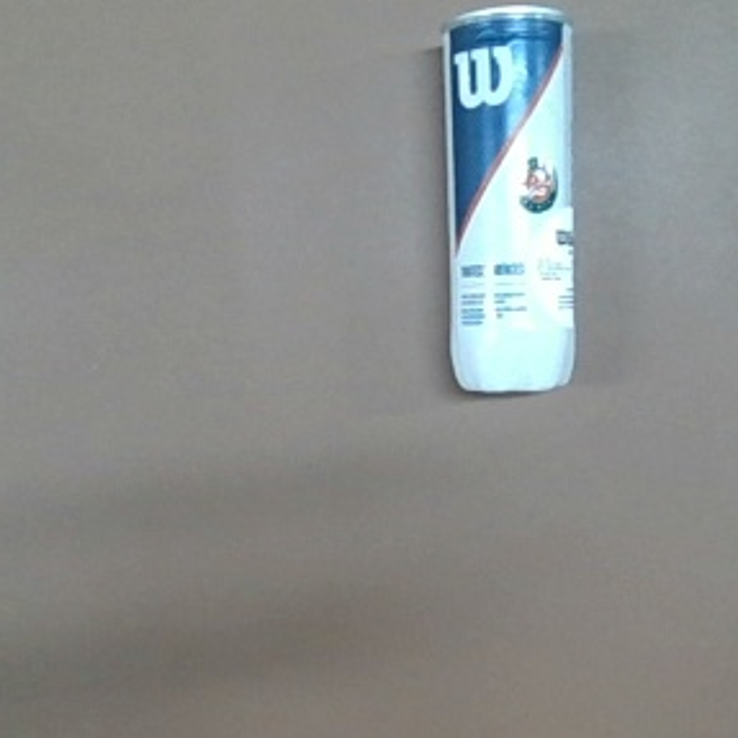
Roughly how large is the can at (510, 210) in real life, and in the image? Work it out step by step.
Actual size ≈ 21.0 cm
Edges: (505, 6), (515, 391)
Size in the image = √((515 − 505)² + (391 − 6)²) = 385 px
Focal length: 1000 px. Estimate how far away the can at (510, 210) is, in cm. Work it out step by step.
Depth = focal length × actual size / size in the image = 1000 × 21.0 / 385 = 54.5 cm
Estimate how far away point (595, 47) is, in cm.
60.1
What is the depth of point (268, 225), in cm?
63.1
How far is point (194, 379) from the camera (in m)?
0.654
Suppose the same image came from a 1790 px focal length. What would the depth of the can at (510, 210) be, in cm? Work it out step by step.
Depth = focal length × actual size / size in the image = 1790 × 21.0 / 385 = 97.6 cm
